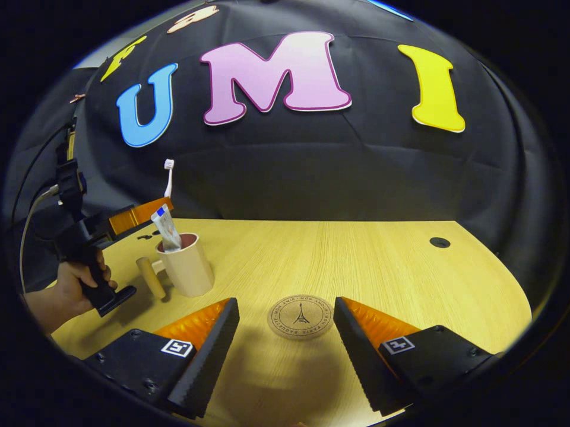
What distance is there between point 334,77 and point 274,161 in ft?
0.96

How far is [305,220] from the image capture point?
1.839ft

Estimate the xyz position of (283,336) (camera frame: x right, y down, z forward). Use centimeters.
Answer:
(-0.1, 18.1, 19.9)

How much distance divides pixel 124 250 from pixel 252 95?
66.4 cm

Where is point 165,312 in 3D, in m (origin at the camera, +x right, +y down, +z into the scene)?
(-0.206, 0.192, 0.237)

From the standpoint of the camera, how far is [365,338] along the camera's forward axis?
77mm

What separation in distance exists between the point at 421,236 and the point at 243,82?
0.62 m

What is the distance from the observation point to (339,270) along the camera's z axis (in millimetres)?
329

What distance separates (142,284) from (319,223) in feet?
1.63

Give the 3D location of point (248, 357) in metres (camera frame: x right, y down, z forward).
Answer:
(-0.044, 0.199, 0.165)

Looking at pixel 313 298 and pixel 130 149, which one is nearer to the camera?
pixel 313 298

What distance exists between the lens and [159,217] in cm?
23.1

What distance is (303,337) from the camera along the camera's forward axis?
0.20 m

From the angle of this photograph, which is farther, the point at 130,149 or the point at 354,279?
the point at 130,149

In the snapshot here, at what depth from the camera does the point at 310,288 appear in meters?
0.29

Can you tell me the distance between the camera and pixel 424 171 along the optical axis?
385 millimetres

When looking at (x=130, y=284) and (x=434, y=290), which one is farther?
(x=130, y=284)

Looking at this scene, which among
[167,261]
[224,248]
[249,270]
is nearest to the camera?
[167,261]

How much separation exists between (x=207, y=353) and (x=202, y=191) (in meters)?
0.58

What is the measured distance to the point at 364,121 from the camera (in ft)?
1.20

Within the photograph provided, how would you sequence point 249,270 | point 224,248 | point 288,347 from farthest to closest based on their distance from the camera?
point 224,248, point 249,270, point 288,347

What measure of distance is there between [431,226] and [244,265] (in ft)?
1.67

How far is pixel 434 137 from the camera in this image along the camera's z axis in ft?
1.08
